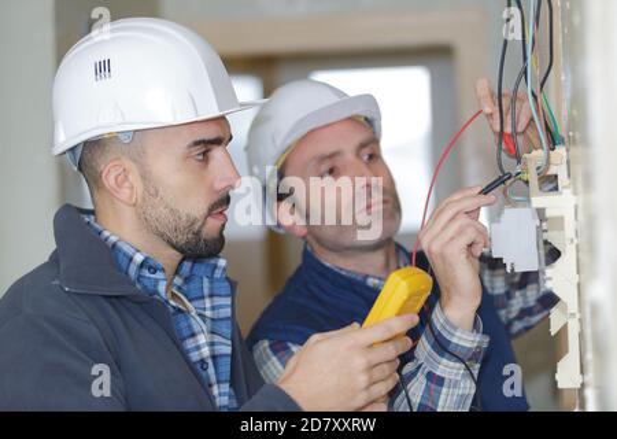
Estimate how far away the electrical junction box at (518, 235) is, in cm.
142.4
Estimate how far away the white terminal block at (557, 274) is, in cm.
129.9
